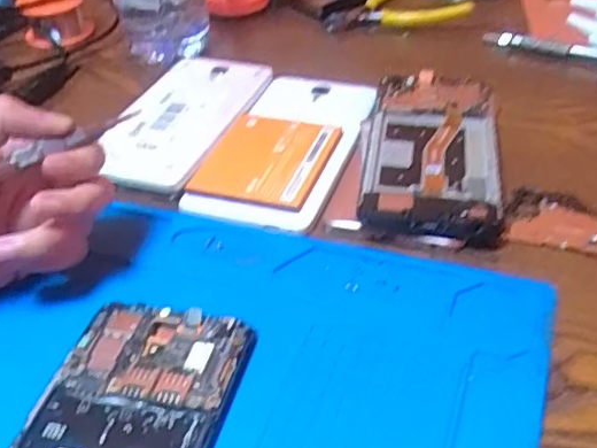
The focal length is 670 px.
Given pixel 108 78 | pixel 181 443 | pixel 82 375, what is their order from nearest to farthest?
pixel 181 443
pixel 82 375
pixel 108 78

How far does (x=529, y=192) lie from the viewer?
35.8cm

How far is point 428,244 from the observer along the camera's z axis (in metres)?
0.33

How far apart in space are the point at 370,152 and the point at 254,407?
17.0cm

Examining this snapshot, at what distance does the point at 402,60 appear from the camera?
0.50 m

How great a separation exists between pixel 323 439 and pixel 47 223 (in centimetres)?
15.0

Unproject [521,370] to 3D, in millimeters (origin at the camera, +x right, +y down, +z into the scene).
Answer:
(91, 60, 271)

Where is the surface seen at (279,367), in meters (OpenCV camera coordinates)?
(-0.008, 0.060, 0.281)

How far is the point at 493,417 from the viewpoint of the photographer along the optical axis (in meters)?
0.25

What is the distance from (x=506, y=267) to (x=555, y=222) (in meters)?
0.04

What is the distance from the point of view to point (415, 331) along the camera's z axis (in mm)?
289

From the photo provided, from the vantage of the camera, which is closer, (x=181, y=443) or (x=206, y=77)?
(x=181, y=443)

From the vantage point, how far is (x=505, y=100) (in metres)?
0.43

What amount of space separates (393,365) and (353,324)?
0.097 ft

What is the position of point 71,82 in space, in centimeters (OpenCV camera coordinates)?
(-16.5, -10.2, 50.0)

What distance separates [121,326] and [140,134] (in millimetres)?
149

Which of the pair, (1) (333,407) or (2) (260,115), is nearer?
(1) (333,407)

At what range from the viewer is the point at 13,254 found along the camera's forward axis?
0.964 ft

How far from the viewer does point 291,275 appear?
1.061 feet

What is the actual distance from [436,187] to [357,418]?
14.4 centimetres

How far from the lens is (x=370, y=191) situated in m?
0.35

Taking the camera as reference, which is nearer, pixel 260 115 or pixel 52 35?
pixel 260 115

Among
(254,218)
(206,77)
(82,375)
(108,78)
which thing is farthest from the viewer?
(108,78)
